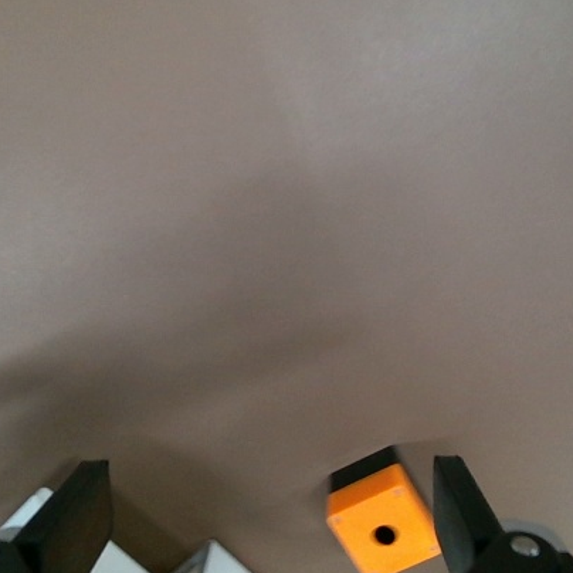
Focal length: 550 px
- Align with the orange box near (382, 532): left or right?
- Right
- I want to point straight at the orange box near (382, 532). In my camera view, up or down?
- Down
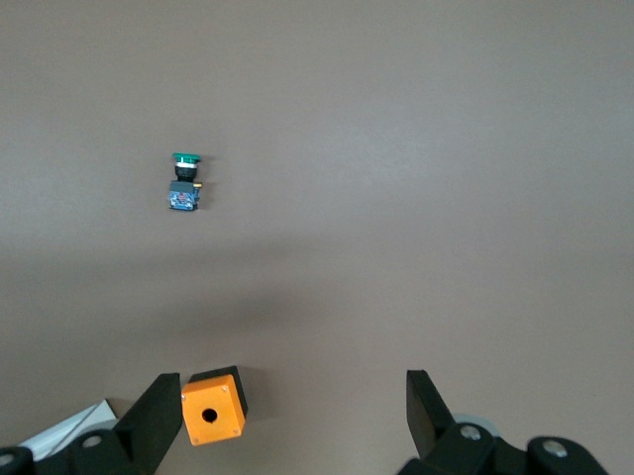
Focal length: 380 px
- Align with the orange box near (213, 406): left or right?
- Left
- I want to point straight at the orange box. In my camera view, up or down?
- Down
